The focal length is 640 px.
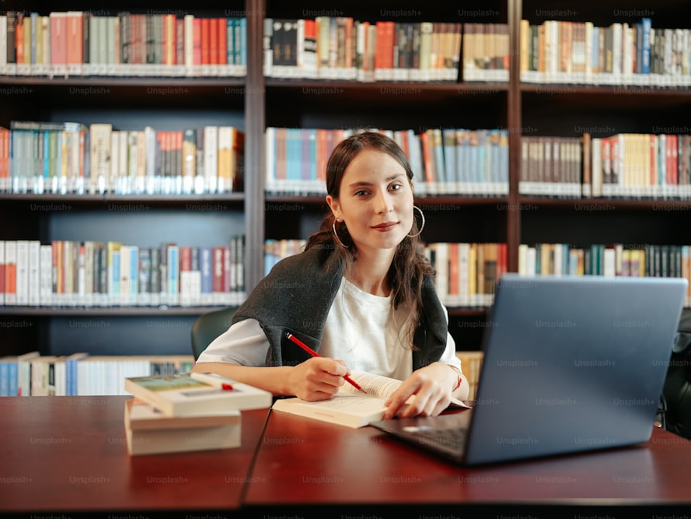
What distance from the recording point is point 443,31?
2.55m

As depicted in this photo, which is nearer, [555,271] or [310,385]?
[310,385]

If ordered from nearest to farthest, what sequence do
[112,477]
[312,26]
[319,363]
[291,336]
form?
[112,477], [319,363], [291,336], [312,26]

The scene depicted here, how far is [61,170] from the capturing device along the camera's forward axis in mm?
2565

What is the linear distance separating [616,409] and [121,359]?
7.22ft

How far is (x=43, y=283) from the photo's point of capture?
258 centimetres

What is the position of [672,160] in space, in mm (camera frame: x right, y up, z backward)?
(1346, 406, -2606)

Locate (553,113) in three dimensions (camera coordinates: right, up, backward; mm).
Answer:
(955, 672, -2929)

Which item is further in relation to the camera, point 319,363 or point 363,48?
point 363,48

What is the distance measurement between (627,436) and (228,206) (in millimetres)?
2191

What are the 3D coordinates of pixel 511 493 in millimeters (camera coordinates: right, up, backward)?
(183, -259, -706)

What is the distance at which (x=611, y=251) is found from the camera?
2617 mm

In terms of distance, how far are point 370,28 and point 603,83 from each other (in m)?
0.97

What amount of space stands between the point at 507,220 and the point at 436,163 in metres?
0.37

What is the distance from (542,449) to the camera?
830 mm

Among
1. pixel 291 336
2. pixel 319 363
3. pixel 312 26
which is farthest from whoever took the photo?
pixel 312 26

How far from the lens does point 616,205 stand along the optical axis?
8.84ft

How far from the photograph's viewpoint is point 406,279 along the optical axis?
1.67 meters

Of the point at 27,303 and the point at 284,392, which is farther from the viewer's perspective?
the point at 27,303

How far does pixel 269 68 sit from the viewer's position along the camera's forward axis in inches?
99.6

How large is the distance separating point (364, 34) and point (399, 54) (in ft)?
0.52

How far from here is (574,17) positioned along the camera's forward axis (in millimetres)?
2921

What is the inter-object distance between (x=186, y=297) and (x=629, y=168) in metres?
1.87
